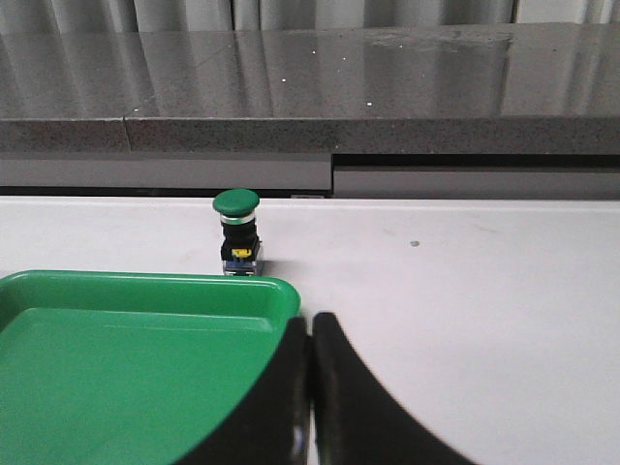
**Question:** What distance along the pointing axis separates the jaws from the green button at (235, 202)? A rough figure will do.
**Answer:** About 27 centimeters

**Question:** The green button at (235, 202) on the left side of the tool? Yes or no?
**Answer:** Yes

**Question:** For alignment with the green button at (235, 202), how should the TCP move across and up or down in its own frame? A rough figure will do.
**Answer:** Left 6 centimeters, down 5 centimeters

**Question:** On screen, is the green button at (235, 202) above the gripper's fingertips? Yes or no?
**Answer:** Yes

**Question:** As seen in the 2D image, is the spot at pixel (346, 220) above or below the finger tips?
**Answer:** Above

